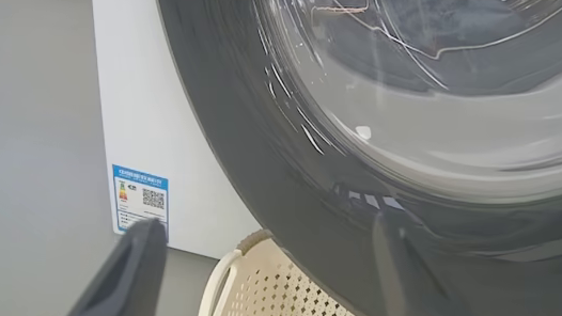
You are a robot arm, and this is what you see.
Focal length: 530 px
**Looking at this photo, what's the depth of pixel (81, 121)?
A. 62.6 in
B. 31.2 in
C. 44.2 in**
B.

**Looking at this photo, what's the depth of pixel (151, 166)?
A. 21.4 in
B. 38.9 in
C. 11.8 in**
A.

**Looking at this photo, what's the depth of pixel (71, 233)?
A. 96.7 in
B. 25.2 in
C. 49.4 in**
B.

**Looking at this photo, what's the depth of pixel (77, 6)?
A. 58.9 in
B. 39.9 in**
B.

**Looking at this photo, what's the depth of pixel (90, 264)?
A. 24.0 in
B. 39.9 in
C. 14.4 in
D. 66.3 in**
A.

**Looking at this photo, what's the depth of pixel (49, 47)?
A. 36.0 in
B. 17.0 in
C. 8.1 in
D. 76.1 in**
A.

